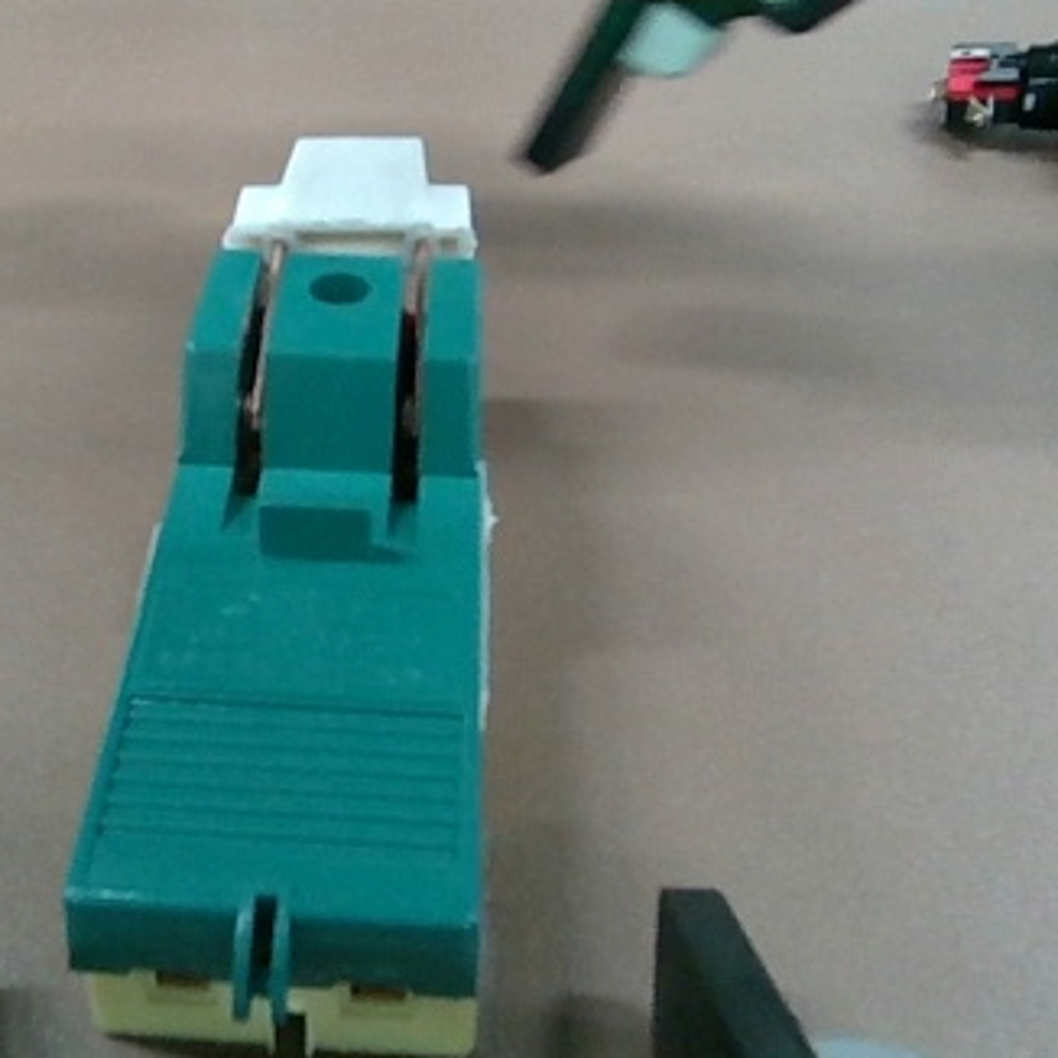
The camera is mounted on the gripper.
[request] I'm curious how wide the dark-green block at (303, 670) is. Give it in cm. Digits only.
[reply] 4.3
